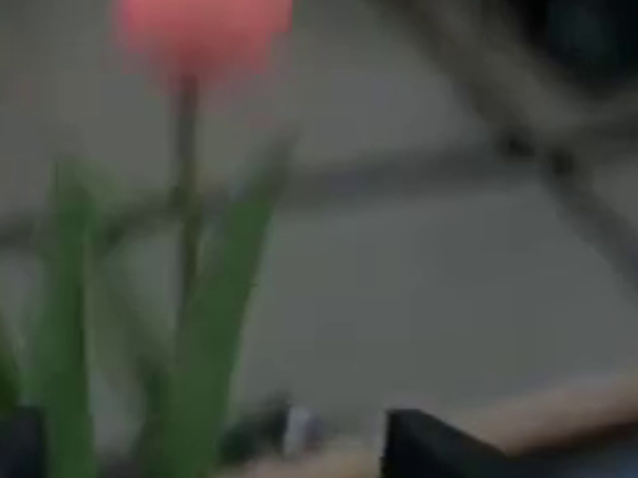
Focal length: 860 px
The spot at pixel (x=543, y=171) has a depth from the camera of 2.22 m.
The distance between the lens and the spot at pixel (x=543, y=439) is 0.48 m.
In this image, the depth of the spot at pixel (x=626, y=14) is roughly 2.50 m.
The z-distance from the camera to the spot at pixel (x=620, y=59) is 2.56 m.
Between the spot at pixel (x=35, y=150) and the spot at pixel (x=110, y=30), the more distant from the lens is the spot at pixel (x=110, y=30).
